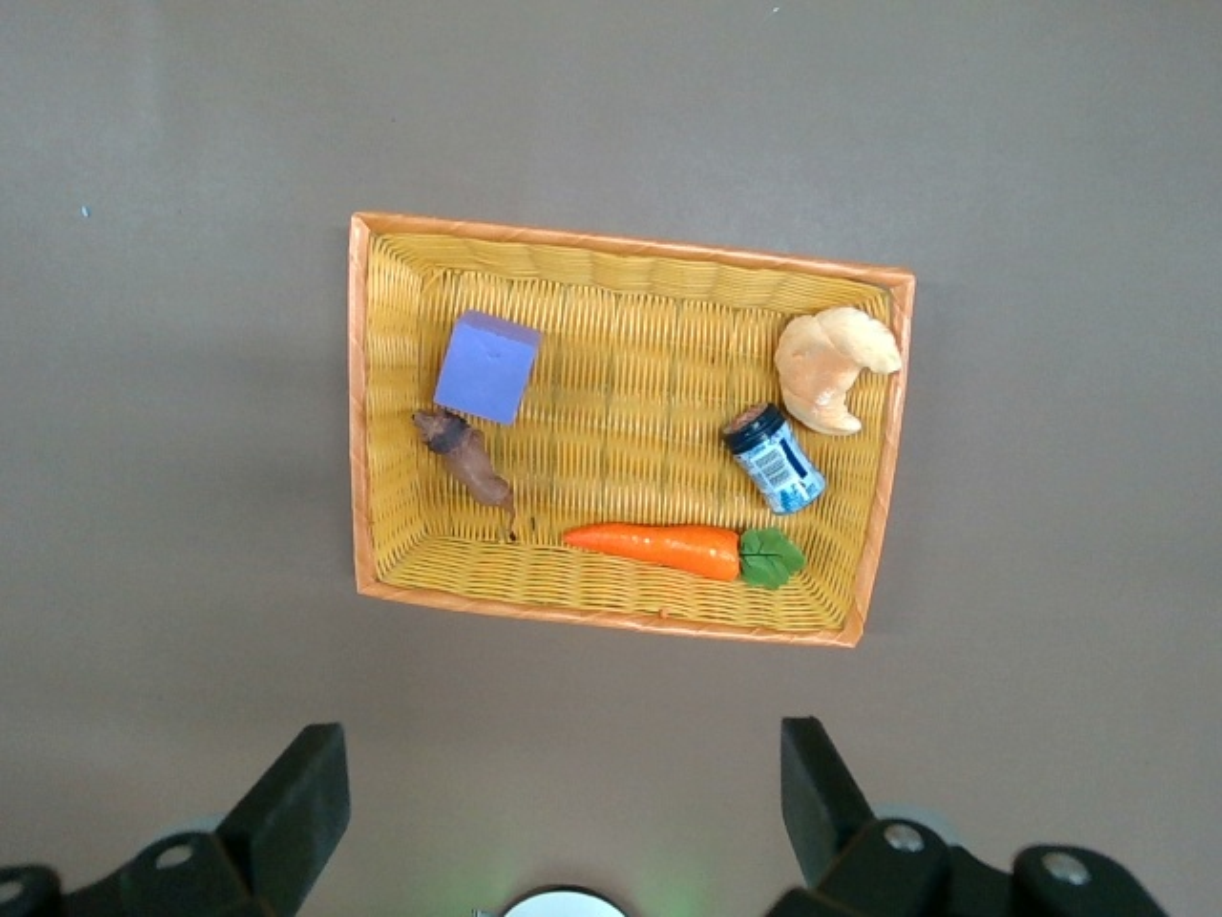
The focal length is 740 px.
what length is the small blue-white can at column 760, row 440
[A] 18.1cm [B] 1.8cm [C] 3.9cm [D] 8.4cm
[D]

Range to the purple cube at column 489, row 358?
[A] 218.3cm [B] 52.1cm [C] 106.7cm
[B]

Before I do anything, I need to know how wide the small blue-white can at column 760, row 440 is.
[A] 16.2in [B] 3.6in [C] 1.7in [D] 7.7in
[C]

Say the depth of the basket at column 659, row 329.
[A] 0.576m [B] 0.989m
[A]

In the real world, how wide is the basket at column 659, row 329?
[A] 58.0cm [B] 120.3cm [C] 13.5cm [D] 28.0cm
[D]

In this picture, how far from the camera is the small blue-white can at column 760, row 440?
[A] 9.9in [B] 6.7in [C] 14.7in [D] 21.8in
[D]

